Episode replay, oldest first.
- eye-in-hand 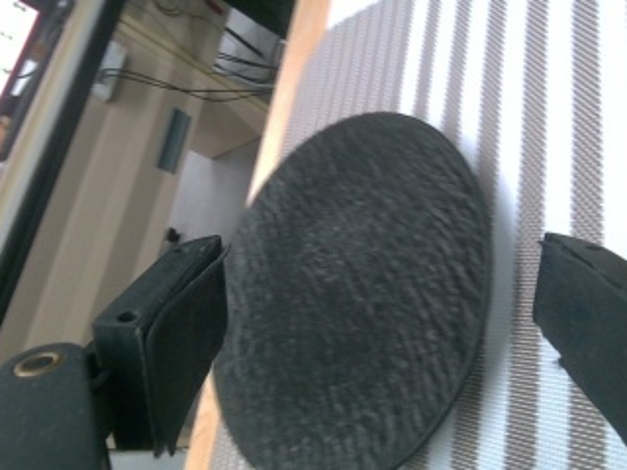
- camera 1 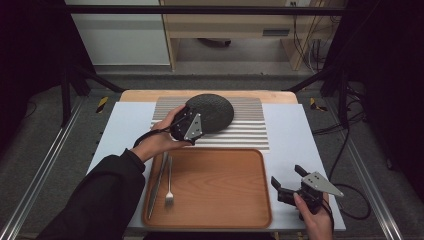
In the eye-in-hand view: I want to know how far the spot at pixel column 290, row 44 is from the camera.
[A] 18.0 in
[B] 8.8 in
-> A
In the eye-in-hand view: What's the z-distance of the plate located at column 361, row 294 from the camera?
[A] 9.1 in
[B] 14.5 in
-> A
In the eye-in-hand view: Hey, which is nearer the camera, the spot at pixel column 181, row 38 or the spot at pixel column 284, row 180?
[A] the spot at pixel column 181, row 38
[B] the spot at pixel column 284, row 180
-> B
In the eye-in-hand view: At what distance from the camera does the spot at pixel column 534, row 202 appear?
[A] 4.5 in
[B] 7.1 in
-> B
